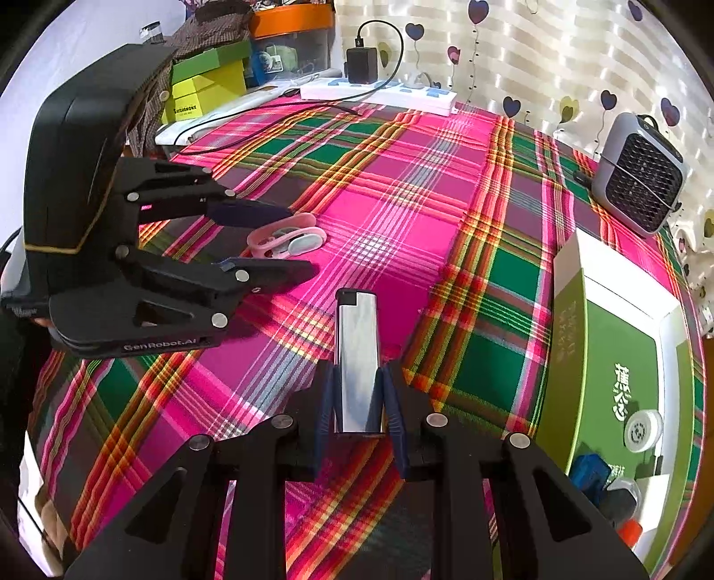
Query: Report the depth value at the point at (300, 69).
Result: ~49.8 cm.
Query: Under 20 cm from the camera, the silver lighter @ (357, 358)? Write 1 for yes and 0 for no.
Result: 1
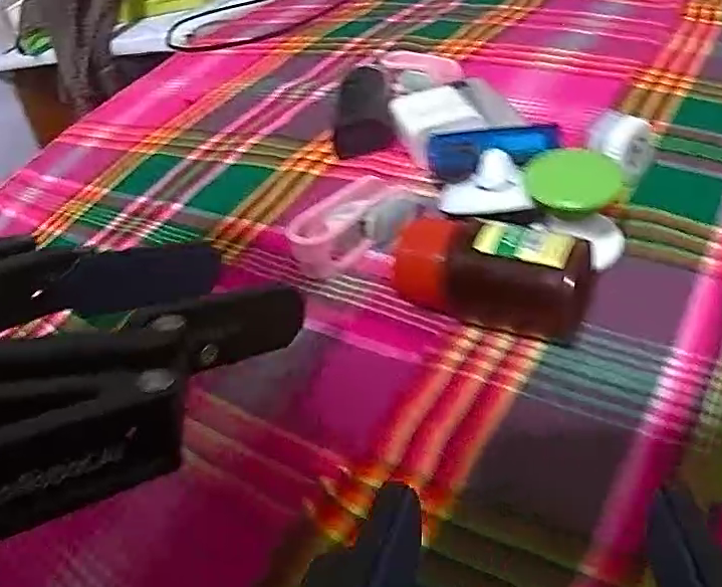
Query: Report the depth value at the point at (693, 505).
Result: ~9.1 cm.
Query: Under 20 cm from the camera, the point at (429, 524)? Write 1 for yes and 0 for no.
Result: 1
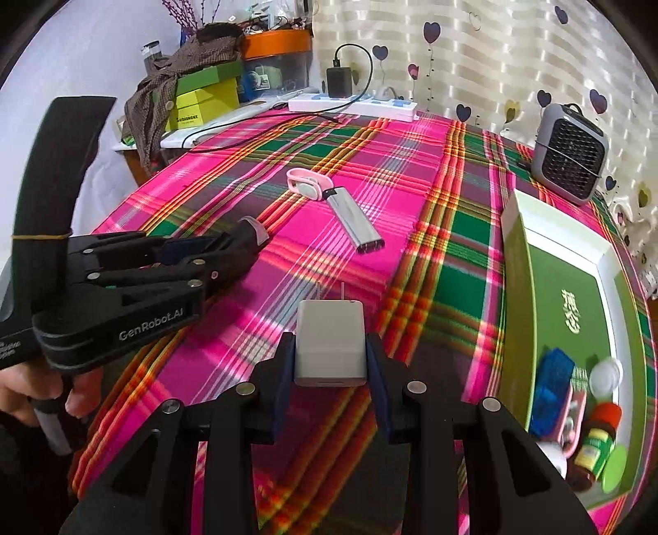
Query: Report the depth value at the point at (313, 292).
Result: ~16.4 cm.
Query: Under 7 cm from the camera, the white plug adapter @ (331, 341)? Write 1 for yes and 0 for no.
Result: 0
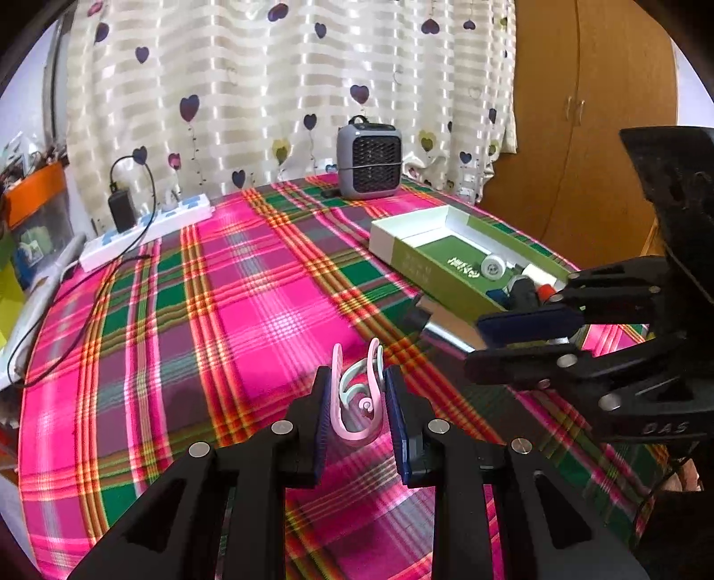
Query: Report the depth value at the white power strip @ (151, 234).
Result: ~33.8 cm.
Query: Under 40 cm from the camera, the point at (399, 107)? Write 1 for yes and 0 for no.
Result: 0
